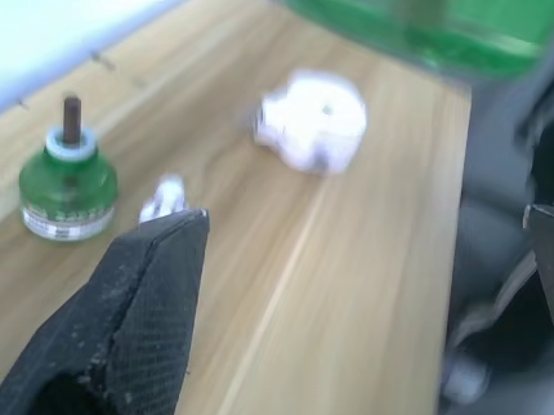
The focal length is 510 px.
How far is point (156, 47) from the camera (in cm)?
39.9
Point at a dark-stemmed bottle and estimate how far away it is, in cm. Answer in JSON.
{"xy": [67, 188], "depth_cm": 23.3}
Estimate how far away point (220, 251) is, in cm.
29.4
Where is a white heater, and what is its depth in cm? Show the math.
Position in the image: (313, 119)
Opposite edges: (262, 100), (361, 140)
Size in the image = √((361 − 262)² + (140 − 100)²) = 107 px
Real size ≈ 7.3 cm
Distance = focal length × real size / size in the image = 510 × 7.3 / 107 = 34.8 cm
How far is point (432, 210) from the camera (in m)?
0.377
